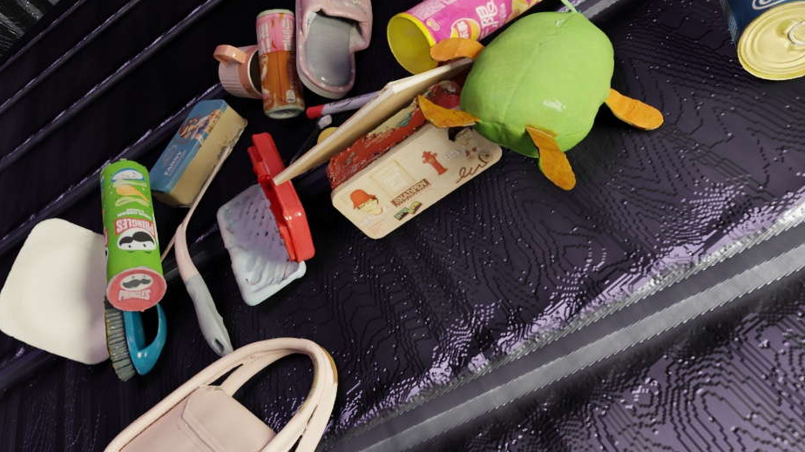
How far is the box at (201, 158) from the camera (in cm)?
119.6
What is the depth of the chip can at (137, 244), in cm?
105.4
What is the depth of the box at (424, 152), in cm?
82.7
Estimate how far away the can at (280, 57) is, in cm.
112.8
